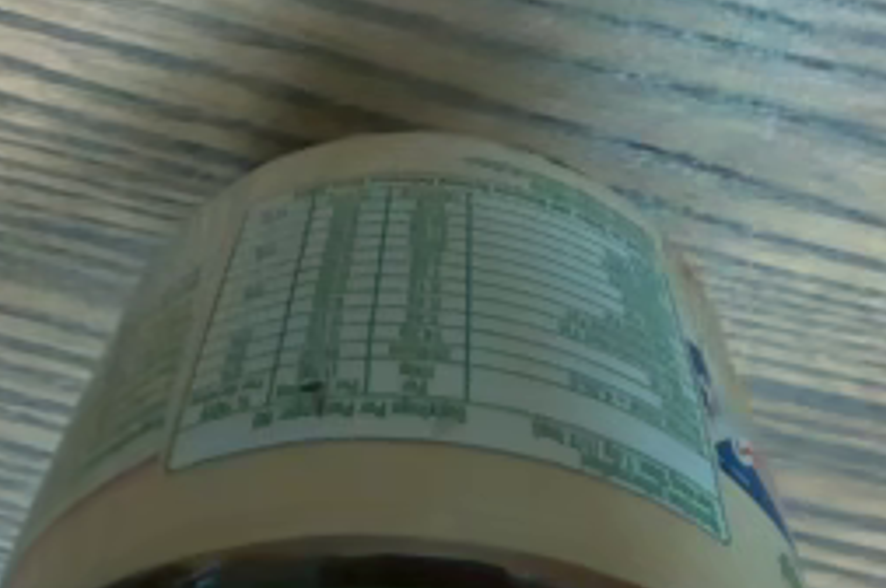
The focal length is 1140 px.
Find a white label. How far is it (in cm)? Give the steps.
Position in the image: (443, 306)
Edges: (217, 300), (686, 361)
Size in pixels = sqrt((686 - 217)**2 + (361 - 300)**2) = 473 px
Physical size ~ 3.8 cm
Depth = focal length * physical size / size in pixels = 1140 * 3.8 / 473 = 9.2 cm
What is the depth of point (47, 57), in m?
0.149
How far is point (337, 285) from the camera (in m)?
0.088
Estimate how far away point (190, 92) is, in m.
0.148
